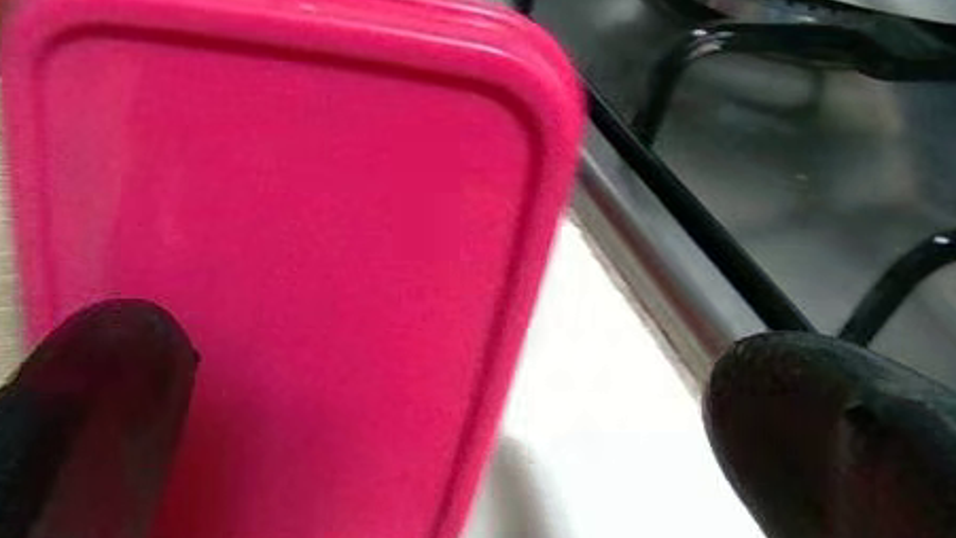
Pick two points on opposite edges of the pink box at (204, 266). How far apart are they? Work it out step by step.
Actual size ≈ 6.3 cm
Edge pixels: (16, 245), (532, 305)
Apparent size = √((532 - 16)² + (305 - 245)²) = 519 px
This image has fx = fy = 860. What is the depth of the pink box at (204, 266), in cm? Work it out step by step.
Depth = focal length × actual size / apparent size = 860 × 6.3 / 519 = 10.4 cm
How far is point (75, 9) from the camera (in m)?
0.09
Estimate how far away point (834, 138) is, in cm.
26.7
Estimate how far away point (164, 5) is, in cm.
8.8
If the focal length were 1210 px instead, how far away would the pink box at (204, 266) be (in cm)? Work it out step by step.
Depth = focal length × actual size / apparent size = 1210 × 6.3 / 519 = 14.7 cm
